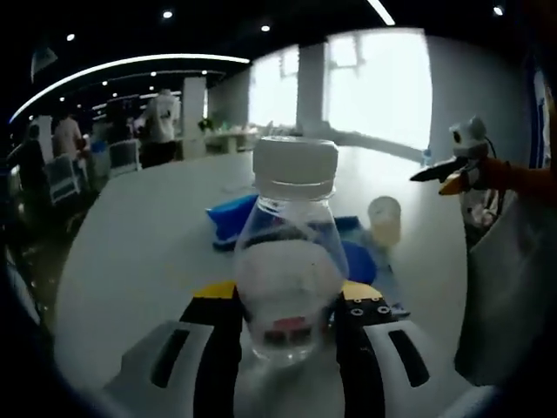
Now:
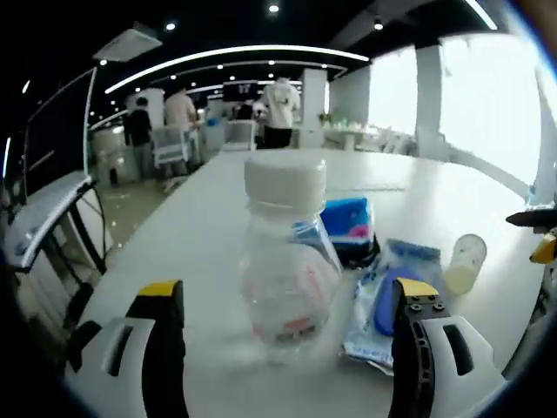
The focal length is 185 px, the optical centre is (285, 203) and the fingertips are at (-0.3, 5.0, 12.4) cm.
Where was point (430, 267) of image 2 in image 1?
[355, 233]
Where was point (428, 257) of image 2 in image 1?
[350, 225]
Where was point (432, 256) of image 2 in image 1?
[352, 223]
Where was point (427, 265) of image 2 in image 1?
[352, 232]
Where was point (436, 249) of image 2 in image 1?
[353, 216]
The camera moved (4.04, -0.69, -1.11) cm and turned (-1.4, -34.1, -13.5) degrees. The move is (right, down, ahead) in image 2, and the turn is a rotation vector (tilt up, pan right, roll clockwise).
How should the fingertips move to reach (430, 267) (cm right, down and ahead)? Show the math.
Match in image 1: (355, 233)
Lens distortion: too large to triangulate
Depth by eye ≈ 20.2 cm
Right of the camera ≈ 21.7 cm
Down from the camera ≈ 9.6 cm
From the fingertips = (right, down, depth) - fingertips = (21.7, 9.6, 20.2) - (-0.3, 5.0, 12.4) = (22.0, 4.6, 7.8) cm
Is that point where the fingertips would close? no
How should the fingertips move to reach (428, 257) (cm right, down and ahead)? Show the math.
Match in image 1: (350, 225)
Lens distortion: too large to triangulate
Depth by eye ≈ 21.5 cm
Right of the camera ≈ 22.2 cm
Down from the camera ≈ 8.3 cm
From the fingertips = (right, down, depth) - fingertips = (22.2, 8.3, 21.5) - (-0.3, 5.0, 12.4) = (22.5, 3.3, 9.1) cm
Is that point where the fingertips would close? no
